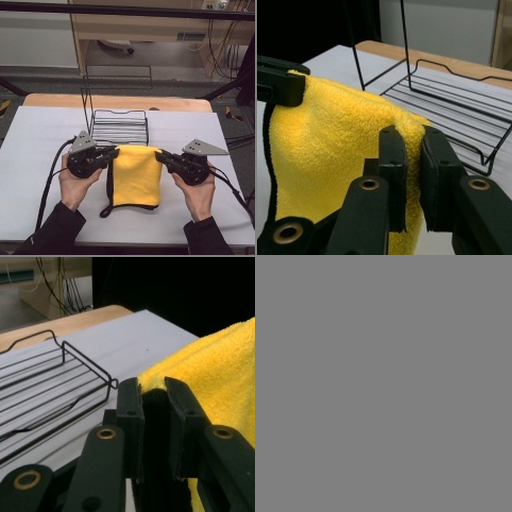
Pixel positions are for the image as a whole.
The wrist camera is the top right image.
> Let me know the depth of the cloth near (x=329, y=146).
5.8 in
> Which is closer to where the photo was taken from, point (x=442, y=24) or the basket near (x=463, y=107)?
the basket near (x=463, y=107)
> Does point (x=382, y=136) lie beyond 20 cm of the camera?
no
